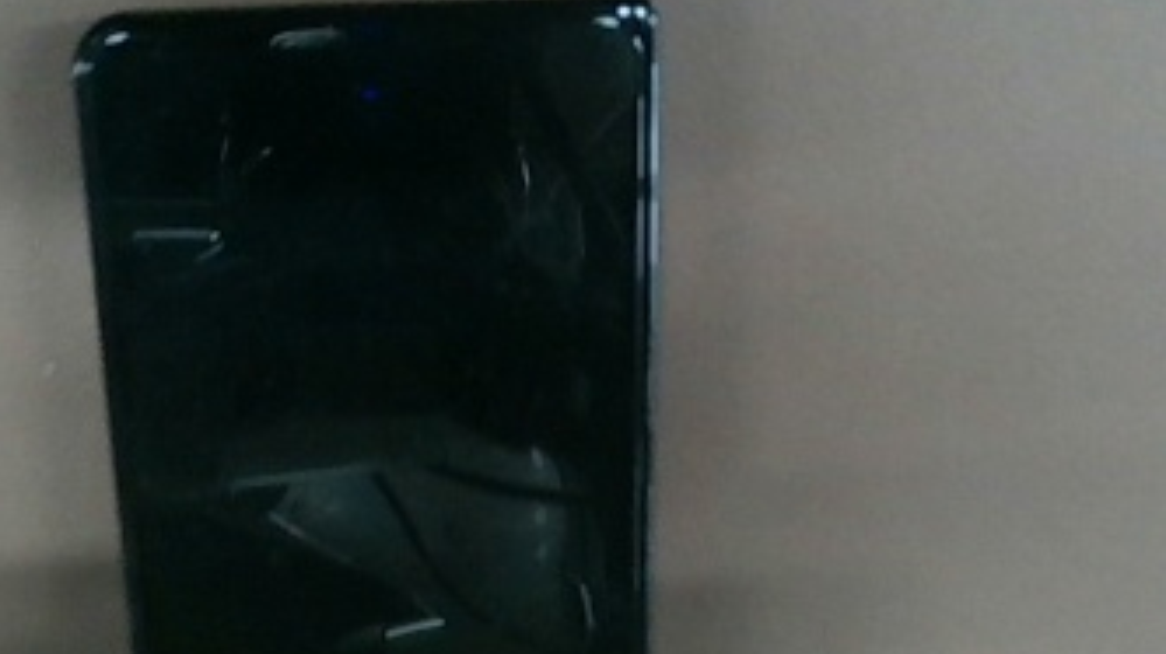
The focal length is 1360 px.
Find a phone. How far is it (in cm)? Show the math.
Location: (372, 218)
Edges: (124, 540), (646, 524)
Apparent size = √((646 − 124)² + (540 − 524)²) = 522 px
Actual size ≈ 6.7 cm
Depth = focal length × actual size ÷ apparent size = 1360 × 6.7 ÷ 522 = 17.5 cm
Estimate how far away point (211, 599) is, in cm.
17.5
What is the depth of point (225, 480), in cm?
17.0
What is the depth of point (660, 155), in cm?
17.6
